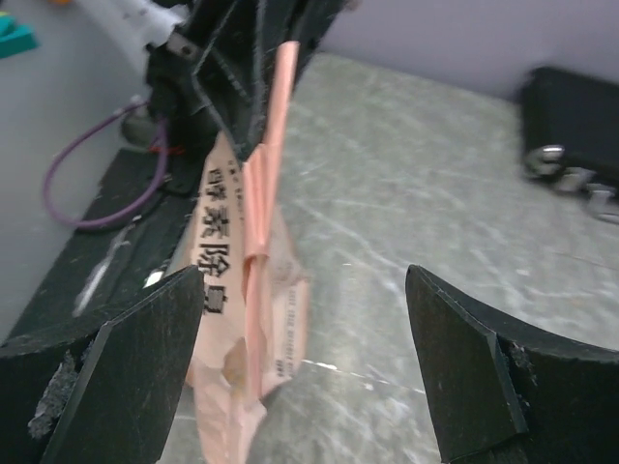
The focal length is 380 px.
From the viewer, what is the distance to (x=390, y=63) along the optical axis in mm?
689

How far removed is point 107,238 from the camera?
0.446 m

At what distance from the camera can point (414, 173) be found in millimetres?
555

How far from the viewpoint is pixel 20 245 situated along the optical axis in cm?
43.1

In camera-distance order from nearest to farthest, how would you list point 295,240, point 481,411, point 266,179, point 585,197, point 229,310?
point 481,411, point 266,179, point 229,310, point 295,240, point 585,197

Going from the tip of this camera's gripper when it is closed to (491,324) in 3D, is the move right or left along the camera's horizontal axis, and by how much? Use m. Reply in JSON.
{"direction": "right", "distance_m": 0.047}

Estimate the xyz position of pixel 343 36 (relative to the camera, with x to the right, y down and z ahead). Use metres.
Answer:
(0.048, -0.342, 0.666)

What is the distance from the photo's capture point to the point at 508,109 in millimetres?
647

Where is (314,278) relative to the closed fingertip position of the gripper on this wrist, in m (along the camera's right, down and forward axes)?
(0.003, 0.041, 0.309)

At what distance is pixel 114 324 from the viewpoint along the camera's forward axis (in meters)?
0.088

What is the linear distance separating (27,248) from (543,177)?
687 mm

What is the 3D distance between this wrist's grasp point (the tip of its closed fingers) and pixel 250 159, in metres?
0.073

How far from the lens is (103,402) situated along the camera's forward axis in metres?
0.081

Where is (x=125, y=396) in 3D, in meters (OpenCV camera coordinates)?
(-0.046, 0.040, 0.090)

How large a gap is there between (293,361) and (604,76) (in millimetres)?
690

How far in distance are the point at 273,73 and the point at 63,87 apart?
0.509 m

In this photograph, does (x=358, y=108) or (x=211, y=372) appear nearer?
(x=211, y=372)

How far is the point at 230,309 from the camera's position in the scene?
0.251 m

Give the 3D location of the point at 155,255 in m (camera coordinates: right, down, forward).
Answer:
(-0.191, 0.030, 0.447)

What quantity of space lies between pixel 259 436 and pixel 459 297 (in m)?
0.335

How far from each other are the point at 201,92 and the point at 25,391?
0.657 ft

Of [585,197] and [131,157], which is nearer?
[131,157]

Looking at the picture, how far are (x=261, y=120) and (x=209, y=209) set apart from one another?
94mm

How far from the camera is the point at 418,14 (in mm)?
612

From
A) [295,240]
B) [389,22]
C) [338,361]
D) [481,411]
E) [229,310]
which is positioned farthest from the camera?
[389,22]

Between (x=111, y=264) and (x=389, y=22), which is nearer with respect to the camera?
(x=111, y=264)

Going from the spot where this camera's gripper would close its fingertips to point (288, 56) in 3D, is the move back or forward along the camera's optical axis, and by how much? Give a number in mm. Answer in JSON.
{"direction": "forward", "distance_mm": 52}
